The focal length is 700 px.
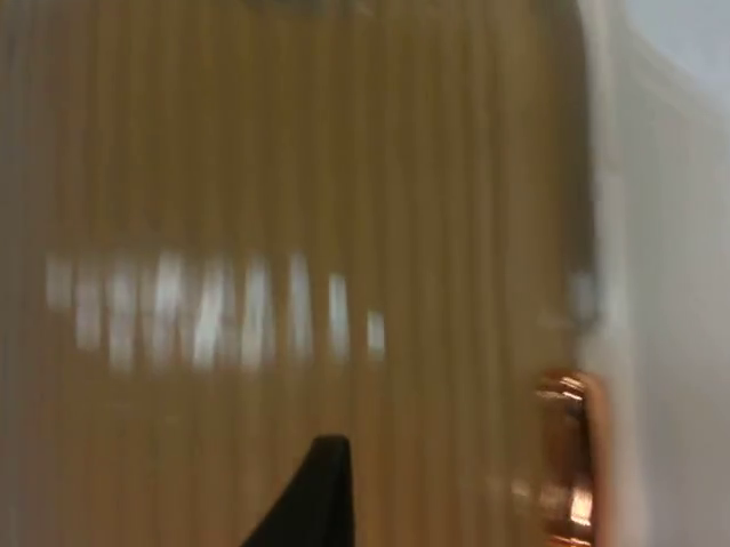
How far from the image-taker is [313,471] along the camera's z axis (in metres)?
0.101

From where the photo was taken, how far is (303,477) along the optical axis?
9.9 centimetres

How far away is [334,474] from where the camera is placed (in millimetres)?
100

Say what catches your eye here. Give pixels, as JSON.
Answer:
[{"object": "amber lid", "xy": [287, 228]}]

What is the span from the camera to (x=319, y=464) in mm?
104
